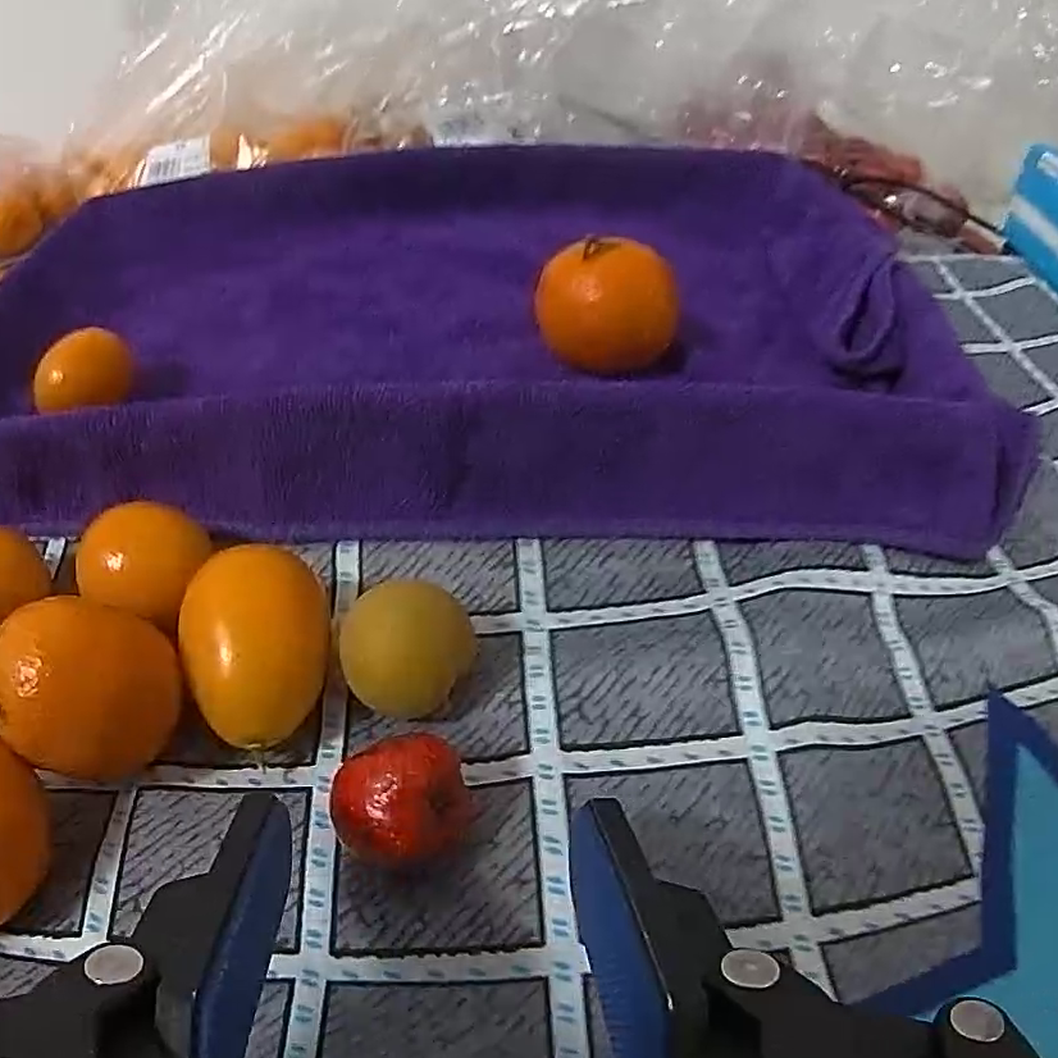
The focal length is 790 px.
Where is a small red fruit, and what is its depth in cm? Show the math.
Location: (401, 798)
Opposite edges: (333, 824), (465, 785)
Apparent size = √((465 − 333)² + (824 − 785)²) = 138 px
Physical size ≈ 2.3 cm
Distance = focal length × physical size / apparent size = 790 × 2.3 / 138 = 13.2 cm
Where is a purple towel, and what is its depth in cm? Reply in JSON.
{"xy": [413, 322], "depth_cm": 25.4}
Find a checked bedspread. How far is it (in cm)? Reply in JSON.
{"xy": [670, 665], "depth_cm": 15.6}
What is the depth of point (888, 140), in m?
0.321
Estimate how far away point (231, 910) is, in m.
0.085
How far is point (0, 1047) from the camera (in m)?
0.063
